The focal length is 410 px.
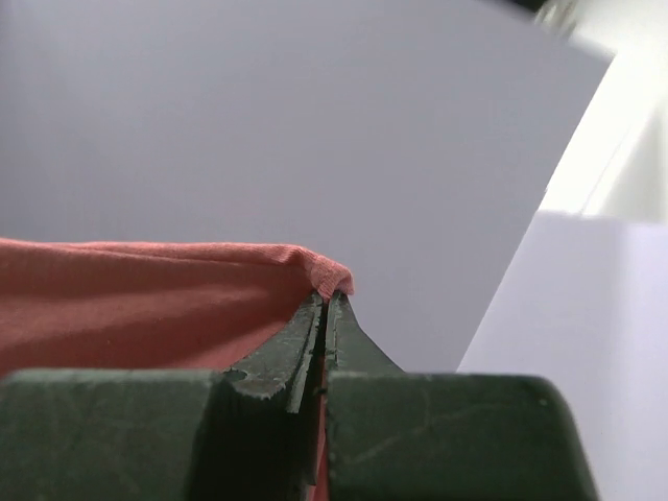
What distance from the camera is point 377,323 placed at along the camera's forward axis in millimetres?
870

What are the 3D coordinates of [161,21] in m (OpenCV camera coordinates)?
(-0.361, -0.453, 0.809)

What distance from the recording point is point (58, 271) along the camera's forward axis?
0.160 meters

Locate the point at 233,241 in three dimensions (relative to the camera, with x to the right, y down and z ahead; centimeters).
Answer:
(-23.6, -1.5, 88.9)

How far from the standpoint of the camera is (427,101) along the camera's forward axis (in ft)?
2.620

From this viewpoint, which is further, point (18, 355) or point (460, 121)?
point (460, 121)

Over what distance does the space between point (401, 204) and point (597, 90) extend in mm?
429

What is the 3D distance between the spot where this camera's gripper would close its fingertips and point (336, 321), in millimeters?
42

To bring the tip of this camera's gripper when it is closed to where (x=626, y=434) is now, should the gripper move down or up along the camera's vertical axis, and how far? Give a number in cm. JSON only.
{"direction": "down", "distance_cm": 19.7}

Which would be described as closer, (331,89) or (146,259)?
(146,259)

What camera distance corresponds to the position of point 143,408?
32 mm

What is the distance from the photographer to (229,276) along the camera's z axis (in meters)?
0.160

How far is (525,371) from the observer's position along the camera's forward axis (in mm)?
671

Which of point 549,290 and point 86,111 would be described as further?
point 86,111

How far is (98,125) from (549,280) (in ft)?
3.067

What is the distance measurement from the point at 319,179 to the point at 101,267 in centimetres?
69.3

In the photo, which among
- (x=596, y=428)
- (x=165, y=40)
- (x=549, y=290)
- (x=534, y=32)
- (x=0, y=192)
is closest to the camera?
(x=596, y=428)

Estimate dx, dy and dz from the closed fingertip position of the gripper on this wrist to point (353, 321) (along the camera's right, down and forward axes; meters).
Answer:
(0.008, 0.001, -0.040)

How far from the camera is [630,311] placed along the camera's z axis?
0.538 metres

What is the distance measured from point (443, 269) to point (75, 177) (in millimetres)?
798

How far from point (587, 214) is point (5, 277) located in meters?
0.917

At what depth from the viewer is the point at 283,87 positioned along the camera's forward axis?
2.664ft

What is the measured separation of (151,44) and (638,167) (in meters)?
0.966

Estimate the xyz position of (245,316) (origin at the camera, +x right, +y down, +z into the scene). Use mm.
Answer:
(-39, 28, 166)

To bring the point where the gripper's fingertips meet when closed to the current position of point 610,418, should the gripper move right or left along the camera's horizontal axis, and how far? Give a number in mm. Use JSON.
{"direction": "right", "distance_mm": 331}

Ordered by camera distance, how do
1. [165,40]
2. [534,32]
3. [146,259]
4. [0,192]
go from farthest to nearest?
[0,192]
[165,40]
[534,32]
[146,259]

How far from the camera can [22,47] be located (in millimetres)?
836
